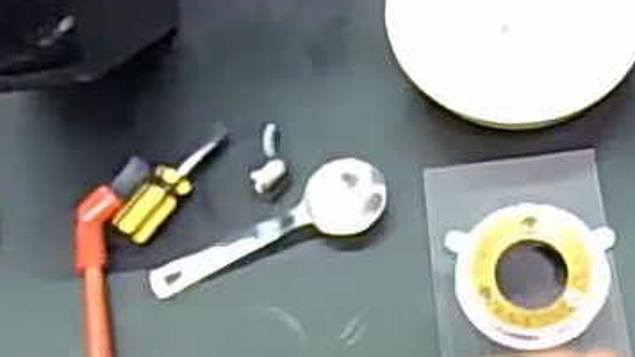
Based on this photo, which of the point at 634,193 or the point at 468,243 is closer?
the point at 468,243

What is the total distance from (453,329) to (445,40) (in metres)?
0.16

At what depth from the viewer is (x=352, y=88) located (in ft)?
2.07

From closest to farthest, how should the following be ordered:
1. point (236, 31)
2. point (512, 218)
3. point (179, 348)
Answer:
point (512, 218) → point (179, 348) → point (236, 31)

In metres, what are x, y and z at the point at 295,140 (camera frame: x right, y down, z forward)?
(-0.012, -0.023, 0.631)

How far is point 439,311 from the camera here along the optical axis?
56.7 centimetres

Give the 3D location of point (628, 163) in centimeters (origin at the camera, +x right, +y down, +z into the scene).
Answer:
(19.0, -0.9, 62.8)

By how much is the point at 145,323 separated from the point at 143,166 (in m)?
0.09

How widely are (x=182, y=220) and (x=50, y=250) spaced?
0.245 feet

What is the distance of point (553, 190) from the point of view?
0.57 m

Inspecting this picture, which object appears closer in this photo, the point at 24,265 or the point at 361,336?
the point at 361,336

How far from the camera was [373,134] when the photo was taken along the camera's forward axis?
0.62m

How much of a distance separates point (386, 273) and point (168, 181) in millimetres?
132

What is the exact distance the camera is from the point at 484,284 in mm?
519

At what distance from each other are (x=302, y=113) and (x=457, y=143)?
0.314 ft

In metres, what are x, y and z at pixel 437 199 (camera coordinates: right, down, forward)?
(0.068, 0.012, 0.594)

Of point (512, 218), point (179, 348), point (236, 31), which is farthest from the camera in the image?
point (236, 31)

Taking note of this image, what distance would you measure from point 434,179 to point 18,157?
24.3cm

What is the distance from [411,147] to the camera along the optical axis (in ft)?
2.00

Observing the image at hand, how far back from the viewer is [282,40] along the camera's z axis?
65.7 cm

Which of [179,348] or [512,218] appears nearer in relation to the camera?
[512,218]

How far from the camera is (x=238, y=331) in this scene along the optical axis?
23.18 inches

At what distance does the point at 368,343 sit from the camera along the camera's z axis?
571 mm
